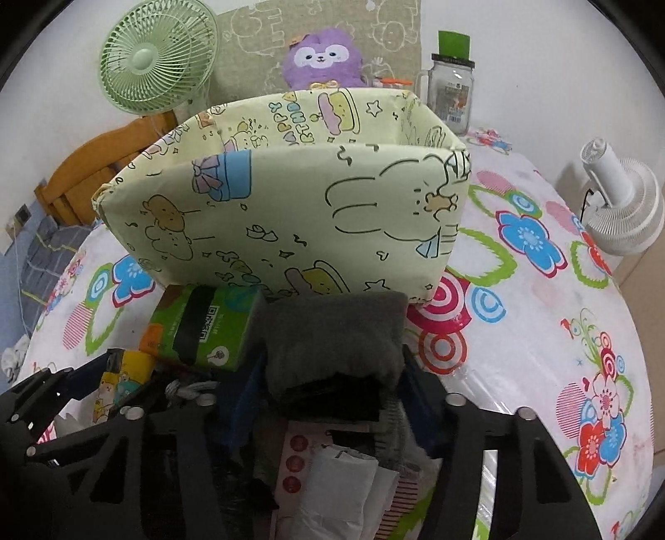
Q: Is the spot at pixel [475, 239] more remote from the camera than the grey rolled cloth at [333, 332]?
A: Yes.
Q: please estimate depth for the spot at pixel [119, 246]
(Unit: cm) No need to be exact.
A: 23 centimeters.
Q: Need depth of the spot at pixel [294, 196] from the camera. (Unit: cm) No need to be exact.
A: 9 centimeters.
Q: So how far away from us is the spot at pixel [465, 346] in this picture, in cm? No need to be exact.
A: 13 centimeters.
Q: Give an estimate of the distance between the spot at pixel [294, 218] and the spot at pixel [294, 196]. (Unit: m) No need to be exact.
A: 0.01 meters.
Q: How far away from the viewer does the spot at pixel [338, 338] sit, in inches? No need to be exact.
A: 4 inches.
